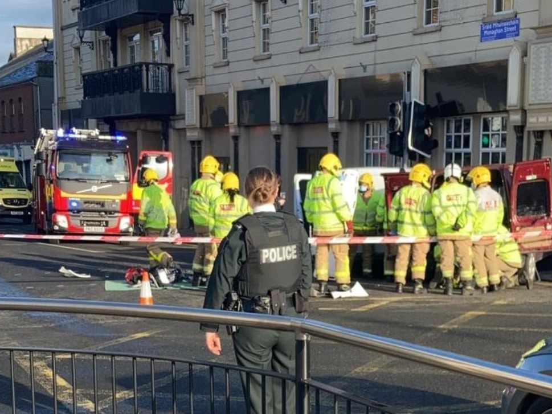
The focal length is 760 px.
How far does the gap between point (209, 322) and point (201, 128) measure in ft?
75.4

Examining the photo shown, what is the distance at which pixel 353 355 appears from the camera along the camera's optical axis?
277 inches

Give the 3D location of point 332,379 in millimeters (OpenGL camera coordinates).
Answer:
(469, -1422, -6261)

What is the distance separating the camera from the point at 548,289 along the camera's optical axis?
38.3ft

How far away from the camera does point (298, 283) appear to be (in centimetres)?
489

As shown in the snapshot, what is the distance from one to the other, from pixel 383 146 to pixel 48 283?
9.51m

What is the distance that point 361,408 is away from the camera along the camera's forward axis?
3.16 m

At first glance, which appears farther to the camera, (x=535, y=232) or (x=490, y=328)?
(x=535, y=232)

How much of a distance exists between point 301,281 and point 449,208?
20.3 feet

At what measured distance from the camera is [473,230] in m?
11.1

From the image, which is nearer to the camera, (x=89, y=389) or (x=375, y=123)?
(x=89, y=389)

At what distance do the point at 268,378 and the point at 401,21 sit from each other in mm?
15585

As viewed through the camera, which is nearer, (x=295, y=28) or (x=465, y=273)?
(x=465, y=273)

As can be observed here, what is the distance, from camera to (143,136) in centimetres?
2997

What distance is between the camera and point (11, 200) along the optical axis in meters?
28.4

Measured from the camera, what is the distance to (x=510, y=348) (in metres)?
7.55

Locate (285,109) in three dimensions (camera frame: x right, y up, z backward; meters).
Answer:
(0.26, 2.79, -21.69)

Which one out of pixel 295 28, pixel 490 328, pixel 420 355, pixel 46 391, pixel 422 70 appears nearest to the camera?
pixel 420 355

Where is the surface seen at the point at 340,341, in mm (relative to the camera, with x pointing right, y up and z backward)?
(247, -518, -2915)

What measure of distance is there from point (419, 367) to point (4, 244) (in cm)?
1616

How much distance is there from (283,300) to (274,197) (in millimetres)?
661

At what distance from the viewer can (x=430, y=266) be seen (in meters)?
12.4

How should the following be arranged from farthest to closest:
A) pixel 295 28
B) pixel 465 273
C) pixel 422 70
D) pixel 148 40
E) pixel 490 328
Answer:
1. pixel 148 40
2. pixel 295 28
3. pixel 422 70
4. pixel 465 273
5. pixel 490 328
